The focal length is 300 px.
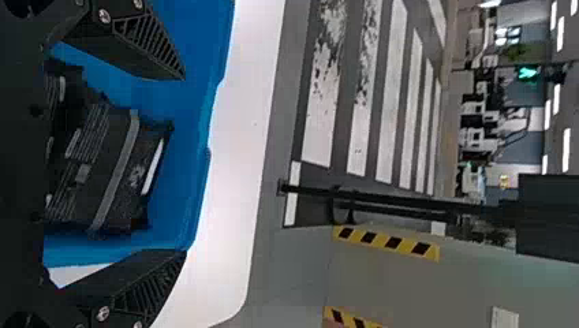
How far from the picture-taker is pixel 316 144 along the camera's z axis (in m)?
2.155

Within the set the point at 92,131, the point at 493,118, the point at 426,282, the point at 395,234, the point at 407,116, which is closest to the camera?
the point at 92,131

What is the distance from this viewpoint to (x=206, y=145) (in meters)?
0.338

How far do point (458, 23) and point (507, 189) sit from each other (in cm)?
394.8

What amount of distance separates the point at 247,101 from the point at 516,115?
8.259 m

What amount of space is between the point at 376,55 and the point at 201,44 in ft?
9.894

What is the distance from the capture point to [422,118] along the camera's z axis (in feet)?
16.035

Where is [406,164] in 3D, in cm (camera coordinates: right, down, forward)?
(160.0, 2.7, 420.2)

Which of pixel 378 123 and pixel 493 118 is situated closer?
pixel 378 123

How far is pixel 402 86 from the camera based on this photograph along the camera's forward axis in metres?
3.850

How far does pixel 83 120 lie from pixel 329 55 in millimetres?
2200

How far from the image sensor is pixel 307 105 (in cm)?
203.9

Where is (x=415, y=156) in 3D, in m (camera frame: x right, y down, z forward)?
(1.909, -0.099, 4.619)

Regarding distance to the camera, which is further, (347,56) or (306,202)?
(347,56)

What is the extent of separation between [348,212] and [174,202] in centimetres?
239.7

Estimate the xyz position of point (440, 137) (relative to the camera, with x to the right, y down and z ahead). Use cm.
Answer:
(309.0, -53.6, 621.4)

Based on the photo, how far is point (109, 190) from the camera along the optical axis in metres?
0.267

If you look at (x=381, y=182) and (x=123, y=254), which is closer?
(x=123, y=254)

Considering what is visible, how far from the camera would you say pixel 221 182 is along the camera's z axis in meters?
0.449

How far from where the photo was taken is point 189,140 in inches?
13.16

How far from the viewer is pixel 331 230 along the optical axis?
2396 millimetres

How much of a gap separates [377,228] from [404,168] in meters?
1.985

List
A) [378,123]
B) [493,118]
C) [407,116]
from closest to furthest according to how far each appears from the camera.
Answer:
[378,123] → [407,116] → [493,118]
